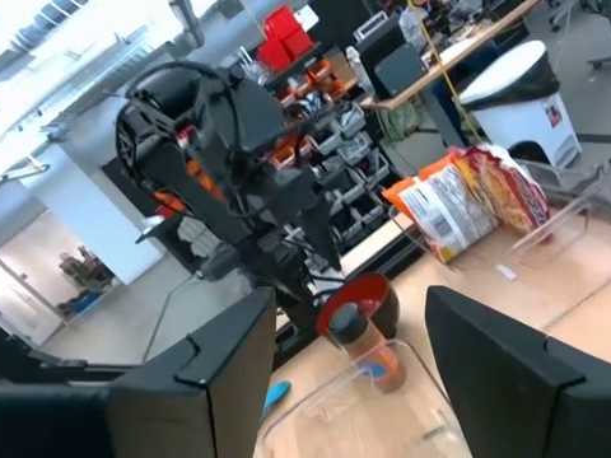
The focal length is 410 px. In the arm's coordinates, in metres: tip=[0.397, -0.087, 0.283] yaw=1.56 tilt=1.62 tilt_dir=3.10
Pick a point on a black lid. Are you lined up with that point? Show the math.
Black lid: pixel (349, 323)
Where the gripper would land if lowered straight down: below the image
Offset right in the image: about -0.079 m
Offset up in the image: about 0.292 m
Image right, in the arm's axes = (cos(yaw), sin(yaw)) = (cos(1.56), sin(1.56)) = (0.011, 1.000)
Image up, in the arm's axes = (-sin(yaw), cos(yaw)) = (-1.000, 0.011)
Move = offset right * image right + offset up * image up = -0.079 * (0.011, 1.000) + 0.292 * (-1.000, 0.011) = (-0.293, -0.076) m
Target = tip + move = (0.397, -0.087) + (-0.293, -0.076) = (0.104, -0.163) m
Length of the move = sqrt((-0.293)^2 + (-0.076)^2) = 0.303 m
Lined up (within 0.02 m)? 0.303 >= 0.02, so no
